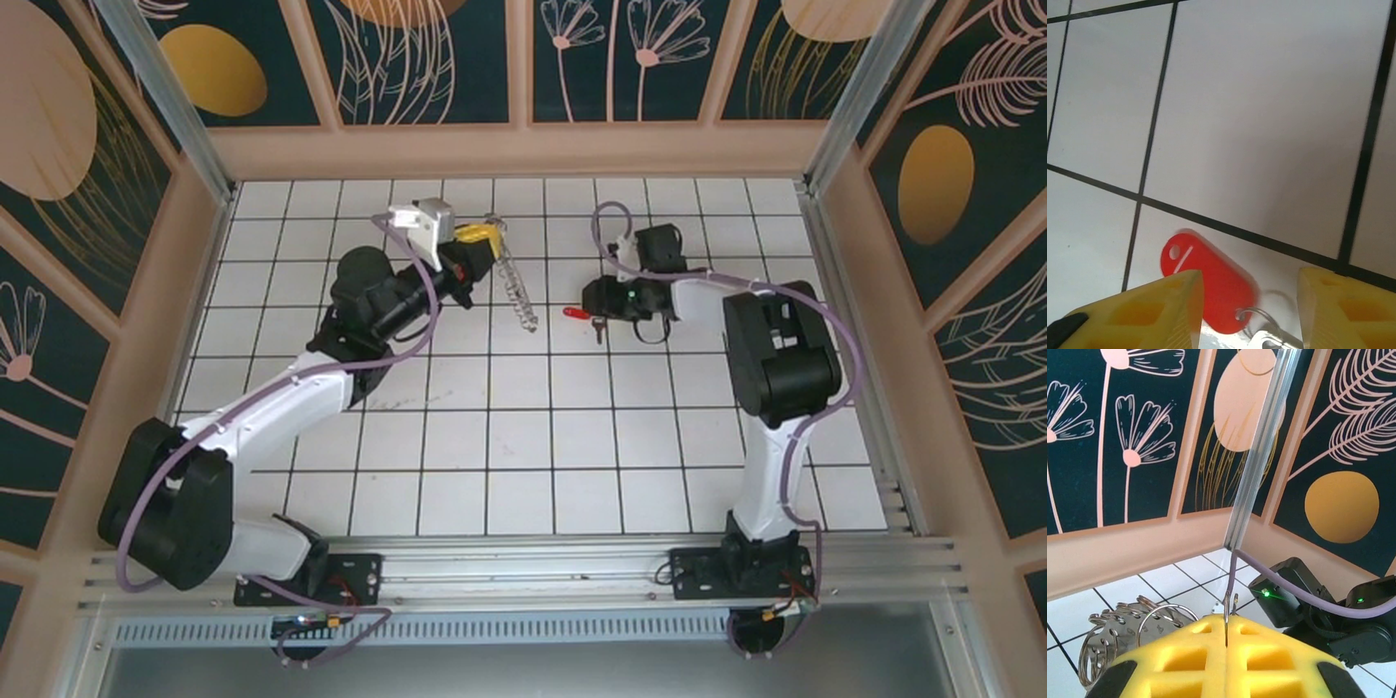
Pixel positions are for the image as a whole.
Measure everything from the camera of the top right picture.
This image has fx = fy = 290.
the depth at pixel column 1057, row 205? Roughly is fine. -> The camera is 19 centimetres from pixel column 1057, row 205.
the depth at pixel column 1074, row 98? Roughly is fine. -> The camera is 19 centimetres from pixel column 1074, row 98.
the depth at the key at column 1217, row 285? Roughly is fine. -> The camera is 12 centimetres from the key at column 1217, row 285.
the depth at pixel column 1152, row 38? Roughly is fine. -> The camera is 15 centimetres from pixel column 1152, row 38.
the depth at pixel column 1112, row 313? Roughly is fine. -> The camera is 7 centimetres from pixel column 1112, row 313.
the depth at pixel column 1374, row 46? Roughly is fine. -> The camera is 9 centimetres from pixel column 1374, row 46.
